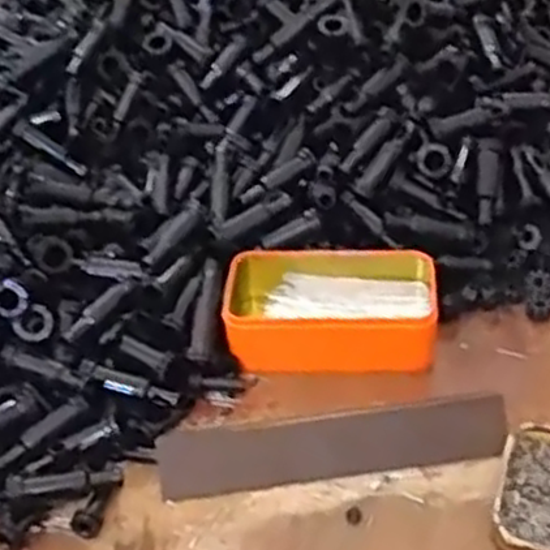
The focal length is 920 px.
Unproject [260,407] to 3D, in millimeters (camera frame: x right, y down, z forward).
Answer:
(-10, 88, 609)

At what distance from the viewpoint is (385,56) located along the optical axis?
72.7 cm

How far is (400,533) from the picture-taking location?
530mm

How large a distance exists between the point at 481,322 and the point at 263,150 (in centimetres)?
23.0

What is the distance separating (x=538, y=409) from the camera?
0.58 m

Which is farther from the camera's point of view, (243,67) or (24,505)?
(243,67)

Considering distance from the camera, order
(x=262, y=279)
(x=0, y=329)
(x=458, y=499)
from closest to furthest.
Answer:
(x=458, y=499) → (x=0, y=329) → (x=262, y=279)

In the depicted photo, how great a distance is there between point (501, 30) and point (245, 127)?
22.3cm

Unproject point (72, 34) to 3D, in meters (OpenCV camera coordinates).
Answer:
(-0.176, -0.209, 0.821)

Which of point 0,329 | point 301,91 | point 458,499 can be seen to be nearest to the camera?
point 458,499

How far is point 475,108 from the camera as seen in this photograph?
2.305ft

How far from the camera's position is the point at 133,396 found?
0.60 meters

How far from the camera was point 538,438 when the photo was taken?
21.74 inches

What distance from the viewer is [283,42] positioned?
0.79 metres

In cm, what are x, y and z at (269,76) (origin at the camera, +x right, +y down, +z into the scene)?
(-0.4, -16.7, 78.1)

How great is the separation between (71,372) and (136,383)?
0.154 ft

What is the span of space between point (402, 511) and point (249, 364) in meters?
0.15

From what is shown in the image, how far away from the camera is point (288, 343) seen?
628 mm

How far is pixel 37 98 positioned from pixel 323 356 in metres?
0.36

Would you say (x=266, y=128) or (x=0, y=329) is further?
(x=266, y=128)

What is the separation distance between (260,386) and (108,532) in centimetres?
14.0

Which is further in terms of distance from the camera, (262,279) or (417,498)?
(262,279)

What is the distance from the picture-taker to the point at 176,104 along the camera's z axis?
0.81m
